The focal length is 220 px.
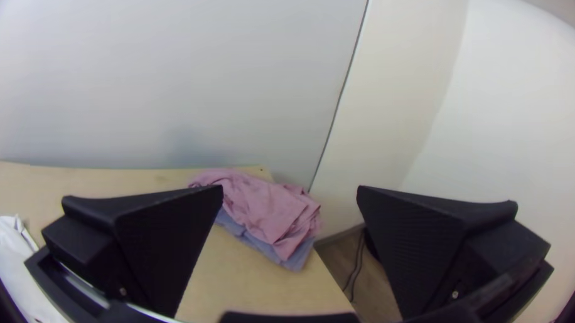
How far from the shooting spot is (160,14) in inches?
13.74

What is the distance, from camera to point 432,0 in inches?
24.80

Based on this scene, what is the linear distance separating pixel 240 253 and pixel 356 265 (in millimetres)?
1302

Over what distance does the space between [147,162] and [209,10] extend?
45.6cm

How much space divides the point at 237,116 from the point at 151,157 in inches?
11.46

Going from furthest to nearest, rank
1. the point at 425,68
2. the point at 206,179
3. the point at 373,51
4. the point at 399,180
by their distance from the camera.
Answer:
the point at 399,180
the point at 425,68
the point at 373,51
the point at 206,179

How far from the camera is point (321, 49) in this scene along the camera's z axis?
1.954 feet

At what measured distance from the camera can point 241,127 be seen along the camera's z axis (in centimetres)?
63.9

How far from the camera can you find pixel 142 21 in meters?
0.337

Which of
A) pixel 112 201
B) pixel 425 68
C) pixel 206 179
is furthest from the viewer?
pixel 425 68

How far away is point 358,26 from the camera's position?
1.945 feet

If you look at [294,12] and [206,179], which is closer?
[206,179]

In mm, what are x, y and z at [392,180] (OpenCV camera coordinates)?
(727, 152, 1385)

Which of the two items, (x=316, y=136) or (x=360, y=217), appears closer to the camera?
(x=316, y=136)

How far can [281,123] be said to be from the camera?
695 mm

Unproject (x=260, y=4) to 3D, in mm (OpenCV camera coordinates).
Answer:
(-73, -397, 441)

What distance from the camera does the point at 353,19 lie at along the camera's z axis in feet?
1.867

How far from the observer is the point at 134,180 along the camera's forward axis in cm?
45.9

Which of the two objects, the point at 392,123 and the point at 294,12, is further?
the point at 392,123

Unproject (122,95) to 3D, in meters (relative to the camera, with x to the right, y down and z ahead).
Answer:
(-0.429, -0.155, 0.415)

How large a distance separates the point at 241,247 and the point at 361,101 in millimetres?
686

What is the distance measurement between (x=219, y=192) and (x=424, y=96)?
1.267 metres

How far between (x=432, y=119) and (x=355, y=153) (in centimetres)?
75.9
